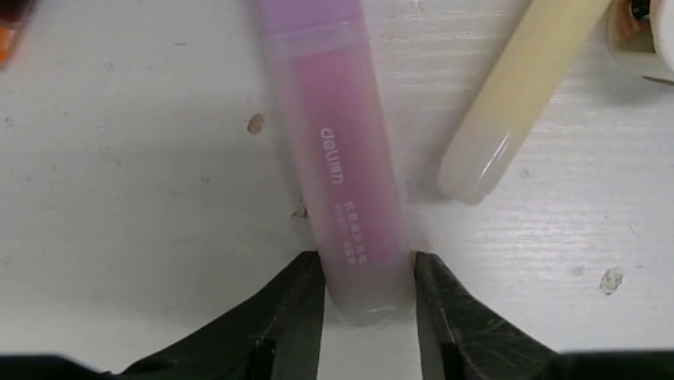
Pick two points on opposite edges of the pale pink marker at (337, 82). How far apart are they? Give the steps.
Real size ≈ 2.5 cm
Edges: (274, 97), (374, 74)
Apparent size = √((374 − 274)² + (97 − 74)²) = 103 px
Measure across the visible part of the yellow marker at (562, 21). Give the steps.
Real size ≈ 1.5 cm
Edges: (531, 1), (587, 38)
Apparent size = √((587 − 531)² + (38 − 1)²) = 67 px
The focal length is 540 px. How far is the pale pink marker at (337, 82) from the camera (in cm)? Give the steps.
Depth = focal length × real size / apparent size = 540 × 2.5 / 103 = 13.1 cm
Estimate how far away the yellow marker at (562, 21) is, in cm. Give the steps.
Depth = focal length × real size / apparent size = 540 × 1.5 / 67 = 12.1 cm
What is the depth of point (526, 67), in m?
0.123
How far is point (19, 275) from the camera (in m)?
0.152
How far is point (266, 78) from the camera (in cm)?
13.4
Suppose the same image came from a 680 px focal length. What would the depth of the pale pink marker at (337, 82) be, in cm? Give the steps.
Depth = focal length × real size / apparent size = 680 × 2.5 / 103 = 16.5 cm
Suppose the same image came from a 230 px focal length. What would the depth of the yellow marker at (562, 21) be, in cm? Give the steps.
Depth = focal length × real size / apparent size = 230 × 1.5 / 67 = 5.1 cm
